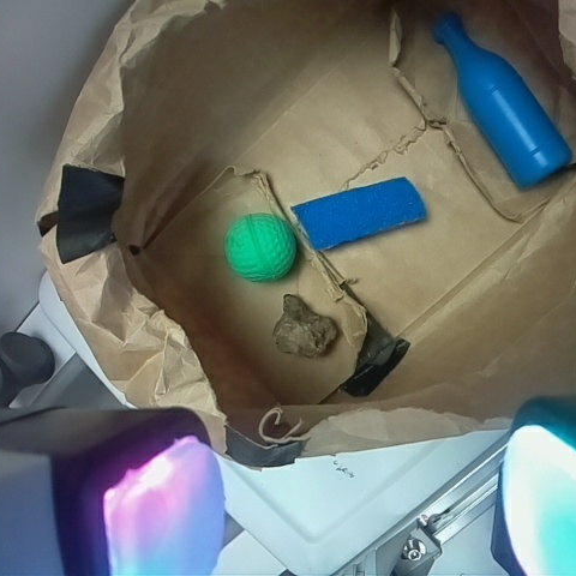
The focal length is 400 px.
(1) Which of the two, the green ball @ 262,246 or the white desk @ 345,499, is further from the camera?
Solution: white desk
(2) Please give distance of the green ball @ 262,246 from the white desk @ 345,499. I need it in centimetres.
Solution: 17.9
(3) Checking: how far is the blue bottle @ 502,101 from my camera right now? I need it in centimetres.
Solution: 21.1
